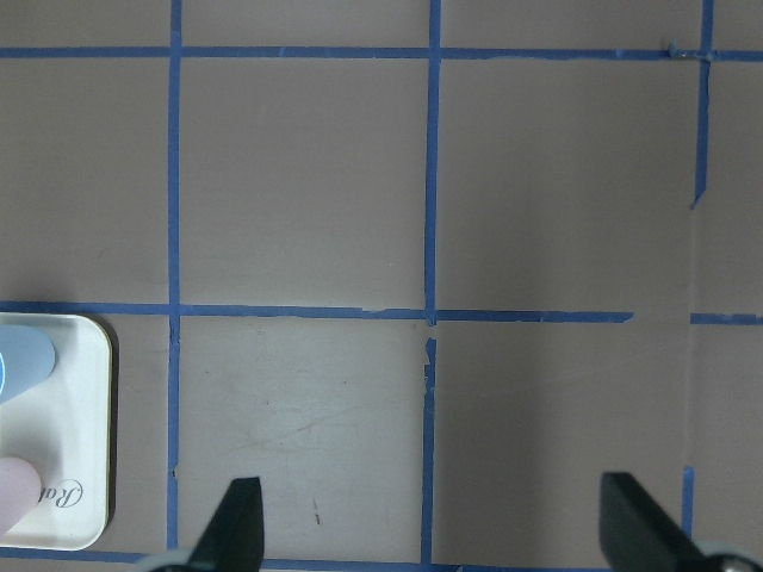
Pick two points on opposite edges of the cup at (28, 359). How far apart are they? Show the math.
Physical size: about 5.7 cm
Endpoints: (28, 327), (28, 389)
Size in pixels = 389 - 327 = 62 px
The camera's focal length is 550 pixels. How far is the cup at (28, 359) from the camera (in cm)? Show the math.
Depth = focal length * physical size / size in pixels = 550 * 5.7 / 62 = 50.6 cm
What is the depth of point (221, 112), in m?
0.51
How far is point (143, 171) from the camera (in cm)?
51.4
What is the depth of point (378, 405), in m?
0.52
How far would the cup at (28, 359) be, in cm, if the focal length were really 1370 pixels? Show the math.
Depth = focal length * physical size / size in pixels = 1370 * 5.7 / 62 = 126.0 cm
